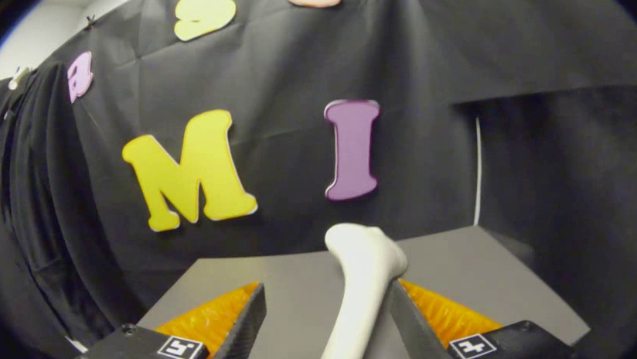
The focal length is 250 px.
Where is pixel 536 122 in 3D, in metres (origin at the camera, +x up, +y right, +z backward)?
(0.133, 0.417, -0.327)

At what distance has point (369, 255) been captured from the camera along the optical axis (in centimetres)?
23.8

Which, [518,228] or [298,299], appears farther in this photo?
[518,228]

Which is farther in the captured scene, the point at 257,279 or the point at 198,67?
the point at 198,67

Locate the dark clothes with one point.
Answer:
(39, 215)

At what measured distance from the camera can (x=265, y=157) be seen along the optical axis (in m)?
0.61

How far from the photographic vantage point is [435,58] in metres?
0.51

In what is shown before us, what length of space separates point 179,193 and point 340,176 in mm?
435

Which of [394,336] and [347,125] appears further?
[347,125]

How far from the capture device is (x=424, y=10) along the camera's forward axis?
46.1cm

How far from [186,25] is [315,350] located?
880 mm

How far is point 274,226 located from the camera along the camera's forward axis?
64.8 cm

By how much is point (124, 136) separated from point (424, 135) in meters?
0.84

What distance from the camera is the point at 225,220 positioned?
630 millimetres

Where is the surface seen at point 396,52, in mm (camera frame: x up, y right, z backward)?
(389, 199, -554)

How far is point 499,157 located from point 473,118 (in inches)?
5.10

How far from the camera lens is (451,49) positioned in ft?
1.46

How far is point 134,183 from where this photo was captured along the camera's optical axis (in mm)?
574
